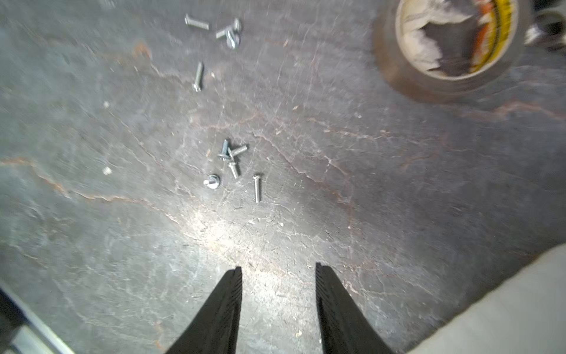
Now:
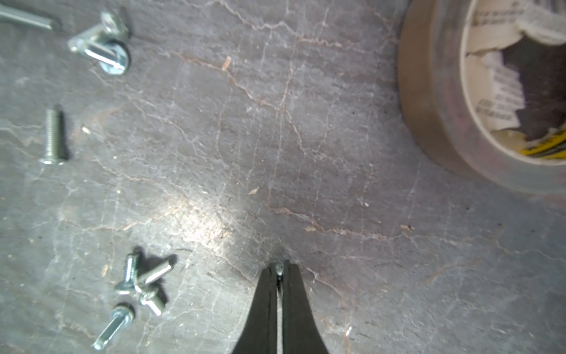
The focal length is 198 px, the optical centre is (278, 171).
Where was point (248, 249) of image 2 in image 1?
[289, 142]
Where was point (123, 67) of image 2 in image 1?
[236, 45]
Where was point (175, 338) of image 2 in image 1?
[241, 200]
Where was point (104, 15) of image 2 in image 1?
[234, 21]
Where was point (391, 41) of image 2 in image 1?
[369, 31]
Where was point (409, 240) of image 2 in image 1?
[386, 139]
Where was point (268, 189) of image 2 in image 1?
[303, 107]
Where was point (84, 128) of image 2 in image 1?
[212, 74]
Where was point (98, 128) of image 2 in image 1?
[219, 74]
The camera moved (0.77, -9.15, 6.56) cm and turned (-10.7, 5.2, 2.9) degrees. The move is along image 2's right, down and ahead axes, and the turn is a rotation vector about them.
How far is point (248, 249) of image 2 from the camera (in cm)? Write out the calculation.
Match in image 1: (289, 142)
Lens distortion: small
Corrected for the turn = (289, 142) rotated by (10.7, -5.2, -2.9) degrees = (269, 103)
Disparity in y = 103 - 249 = -146 px
Pixels from centre = 103 - 171 = -68 px
Depth = (focal length * move down - pixels from centre * move ahead) / disparity = (198 * (-9.15) - (-68) * 6.56) / (-146) = (-1811.7 - (-446.08)) / (-146) = -1365.62 / (-146) = 9.4 cm
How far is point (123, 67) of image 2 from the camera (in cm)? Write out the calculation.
Match in image 1: (236, 45)
Lens distortion: small, but non-square pixels can throw off triangulation
Depth ≈ 8.4 cm
